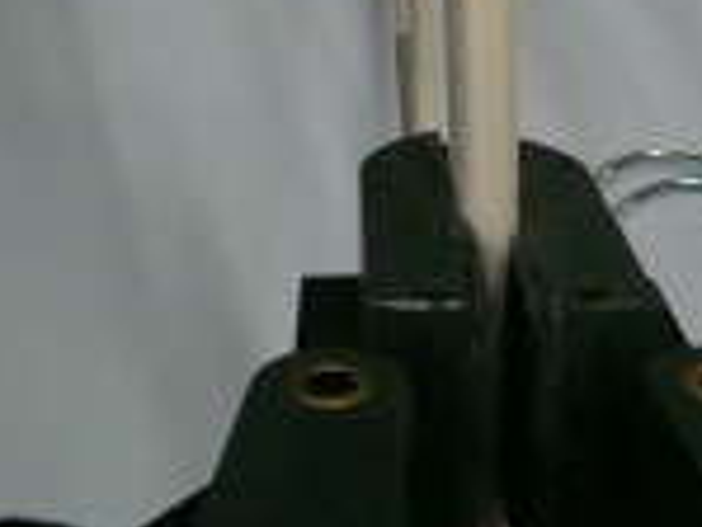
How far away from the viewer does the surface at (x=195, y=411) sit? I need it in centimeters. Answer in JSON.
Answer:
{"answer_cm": 21.9}
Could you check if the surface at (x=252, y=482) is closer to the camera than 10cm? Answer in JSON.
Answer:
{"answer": true}
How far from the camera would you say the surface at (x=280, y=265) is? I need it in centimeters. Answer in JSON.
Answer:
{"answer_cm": 23.5}
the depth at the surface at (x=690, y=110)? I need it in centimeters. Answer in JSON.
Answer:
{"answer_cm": 25.0}
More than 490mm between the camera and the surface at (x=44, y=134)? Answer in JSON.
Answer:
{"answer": false}
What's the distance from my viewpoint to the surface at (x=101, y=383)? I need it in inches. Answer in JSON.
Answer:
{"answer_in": 8.8}
